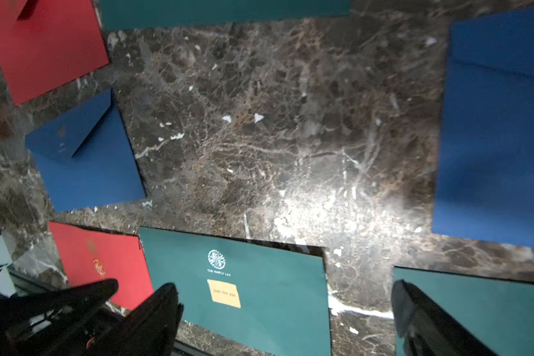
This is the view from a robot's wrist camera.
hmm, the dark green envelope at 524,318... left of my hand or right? right
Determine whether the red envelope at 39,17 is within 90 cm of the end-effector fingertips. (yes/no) yes
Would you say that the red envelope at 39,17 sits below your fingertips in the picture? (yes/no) no
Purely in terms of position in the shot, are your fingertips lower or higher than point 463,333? higher
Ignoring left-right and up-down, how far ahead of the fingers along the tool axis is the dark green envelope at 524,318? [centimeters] 1.5 cm
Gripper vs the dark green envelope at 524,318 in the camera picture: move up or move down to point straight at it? down
